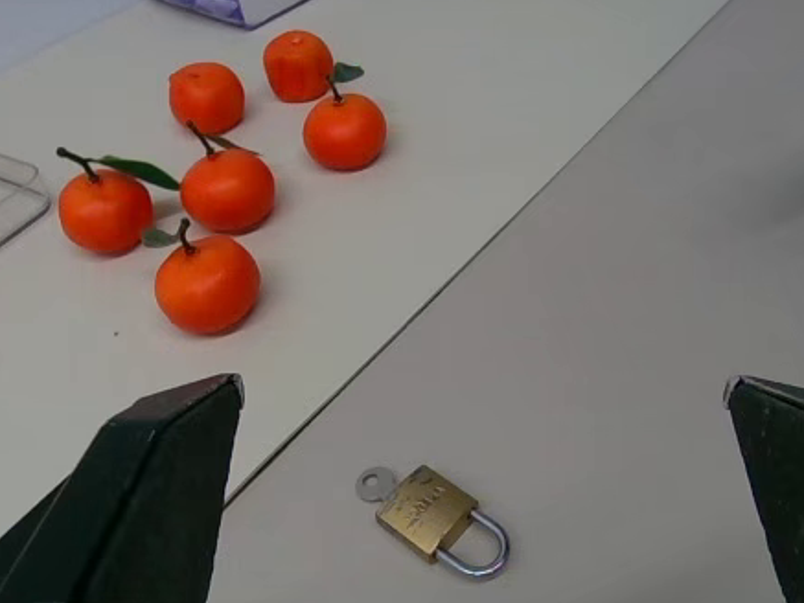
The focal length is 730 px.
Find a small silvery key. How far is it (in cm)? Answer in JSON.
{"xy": [427, 510], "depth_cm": 22.1}
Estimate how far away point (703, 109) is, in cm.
36.5
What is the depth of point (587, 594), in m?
0.201
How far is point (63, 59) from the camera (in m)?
0.479
